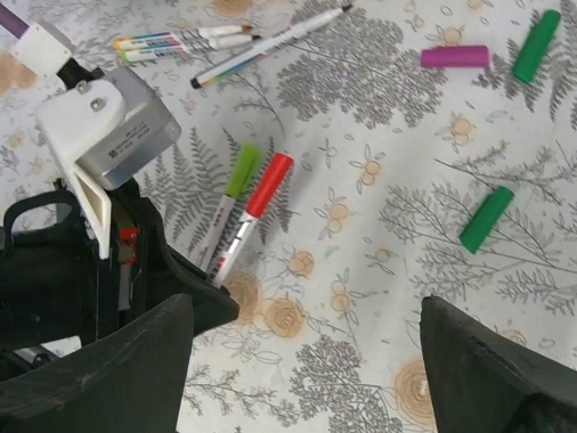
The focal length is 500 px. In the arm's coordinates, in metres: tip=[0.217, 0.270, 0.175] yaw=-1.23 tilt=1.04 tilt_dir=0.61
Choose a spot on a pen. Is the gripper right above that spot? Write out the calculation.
Pen: pixel (295, 31)
Where the gripper would land: (427, 301)
Gap right in the picture ≈ -0.085 m
Gap up in the picture ≈ 0.190 m
Picture right, in the arm's axes = (cos(yaw), sin(yaw)) = (cos(-1.23), sin(-1.23)) = (0.334, -0.942)
Picture up, in the arm's axes = (-sin(yaw), cos(yaw)) = (0.942, 0.334)
Move = gap right * picture right + gap up * picture up = -0.085 * (0.334, -0.942) + 0.190 * (0.942, 0.334) = (0.151, 0.144) m
New position = tip + move = (0.217, 0.270) + (0.151, 0.144) = (0.368, 0.414) m
Length of the move = sqrt(0.151^2 + 0.144^2) = 0.209 m
Lined up (within 0.02 m)? 0.209 >= 0.02, so no
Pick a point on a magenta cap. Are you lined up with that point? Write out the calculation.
Magenta cap: pixel (466, 55)
Where the gripper would land: (427, 301)
Gap right in the picture ≈ 0.030 m
Gap up in the picture ≈ 0.148 m
Picture right, in the arm's axes = (cos(yaw), sin(yaw)) = (cos(-1.23), sin(-1.23)) = (0.334, -0.942)
Picture up, in the arm's axes = (-sin(yaw), cos(yaw)) = (0.942, 0.334)
Move = gap right * picture right + gap up * picture up = 0.030 * (0.334, -0.942) + 0.148 * (0.942, 0.334) = (0.149, 0.021) m
New position = tip + move = (0.217, 0.270) + (0.149, 0.021) = (0.366, 0.291) m
Length of the move = sqrt(0.149^2 + 0.021^2) = 0.150 m
Lined up (within 0.02 m)? 0.150 >= 0.02, so no
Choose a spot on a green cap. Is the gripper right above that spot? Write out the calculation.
Green cap: pixel (530, 55)
Where the gripper would land: (427, 301)
Gap right in the picture ≈ 0.065 m
Gap up in the picture ≈ 0.141 m
Picture right, in the arm's axes = (cos(yaw), sin(yaw)) = (cos(-1.23), sin(-1.23)) = (0.334, -0.942)
Picture up, in the arm's axes = (-sin(yaw), cos(yaw)) = (0.942, 0.334)
Move = gap right * picture right + gap up * picture up = 0.065 * (0.334, -0.942) + 0.141 * (0.942, 0.334) = (0.155, -0.014) m
New position = tip + move = (0.217, 0.270) + (0.155, -0.014) = (0.372, 0.256) m
Length of the move = sqrt(0.155^2 + (-0.014)^2) = 0.156 m
Lined up (within 0.02 m)? 0.156 >= 0.02, so no
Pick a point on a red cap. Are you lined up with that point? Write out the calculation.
Red cap: pixel (278, 165)
Where the gripper would land: (427, 301)
Gap right in the picture ≈ -0.074 m
Gap up in the picture ≈ 0.080 m
Picture right, in the arm's axes = (cos(yaw), sin(yaw)) = (cos(-1.23), sin(-1.23)) = (0.334, -0.942)
Picture up, in the arm's axes = (-sin(yaw), cos(yaw)) = (0.942, 0.334)
Move = gap right * picture right + gap up * picture up = -0.074 * (0.334, -0.942) + 0.080 * (0.942, 0.334) = (0.051, 0.096) m
New position = tip + move = (0.217, 0.270) + (0.051, 0.096) = (0.268, 0.366) m
Length of the move = sqrt(0.051^2 + 0.096^2) = 0.109 m
Lined up (within 0.02 m)? 0.109 >= 0.02, so no
